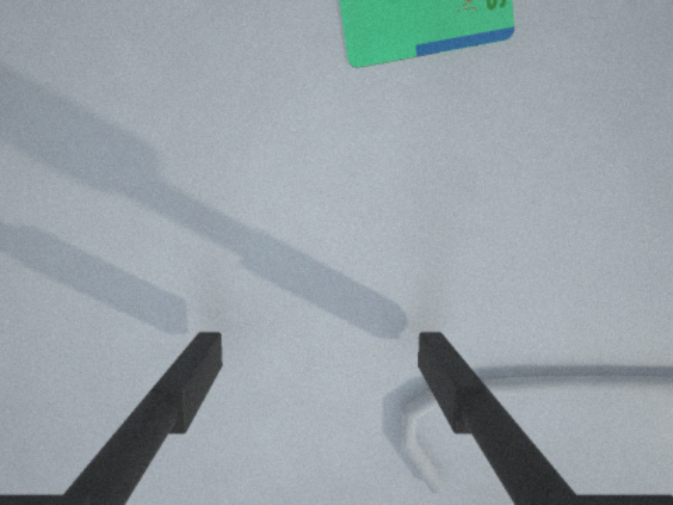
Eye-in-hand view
the point at (11, 18) depth estimate (meters): 0.123
distance the point at (461, 258) to the point at (648, 66) (meters): 0.085
farther item, the point at (484, 76) vs the point at (6, 462): point at (6, 462)
